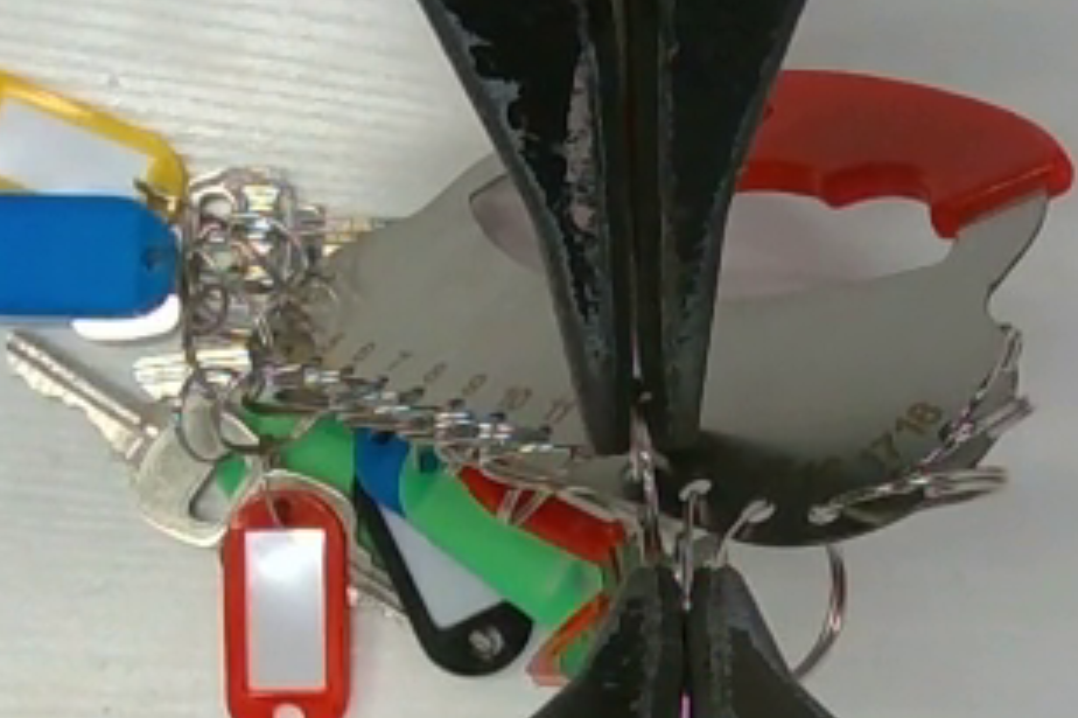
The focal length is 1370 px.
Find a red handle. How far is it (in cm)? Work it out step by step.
Pixel: (841, 138)
Edges: (902, 198), (927, 89)
Span in pixels = √((927 − 902)² + (198 − 89)²) = 112 px
True span ≈ 1.6 cm
Depth = focal length × true span / span in pixels = 1370 × 1.6 / 112 = 19.6 cm
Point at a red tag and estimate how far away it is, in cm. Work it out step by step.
Pixel: (281, 548)
Edges: (225, 618), (348, 618)
Span in pixels = 348 − 225 = 123 px
True span ≈ 2.2 cm
Depth = focal length × true span / span in pixels = 1370 × 2.2 / 123 = 24.5 cm
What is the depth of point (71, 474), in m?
0.248
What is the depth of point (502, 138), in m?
0.122
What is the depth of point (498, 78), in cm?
11.7
